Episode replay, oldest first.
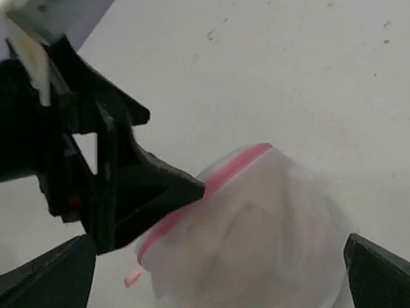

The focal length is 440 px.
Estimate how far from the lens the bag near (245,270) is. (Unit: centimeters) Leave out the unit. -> 33.3
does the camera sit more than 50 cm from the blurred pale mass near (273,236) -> No
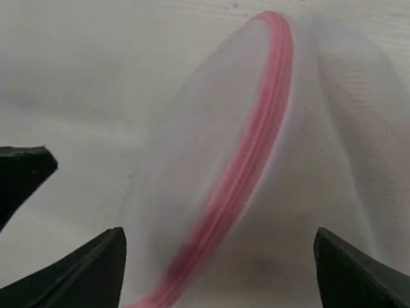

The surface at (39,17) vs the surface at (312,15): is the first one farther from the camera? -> Yes
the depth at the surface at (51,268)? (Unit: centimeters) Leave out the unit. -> 10.6
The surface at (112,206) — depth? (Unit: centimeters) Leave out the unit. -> 34.8
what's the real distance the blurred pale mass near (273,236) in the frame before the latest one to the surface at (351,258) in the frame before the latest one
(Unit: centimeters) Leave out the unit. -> 21.1
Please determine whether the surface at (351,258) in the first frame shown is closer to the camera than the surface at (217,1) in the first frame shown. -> Yes
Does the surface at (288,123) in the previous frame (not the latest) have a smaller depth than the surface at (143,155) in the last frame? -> No
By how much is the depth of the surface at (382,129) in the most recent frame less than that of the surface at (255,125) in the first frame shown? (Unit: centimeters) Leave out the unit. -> 27.6
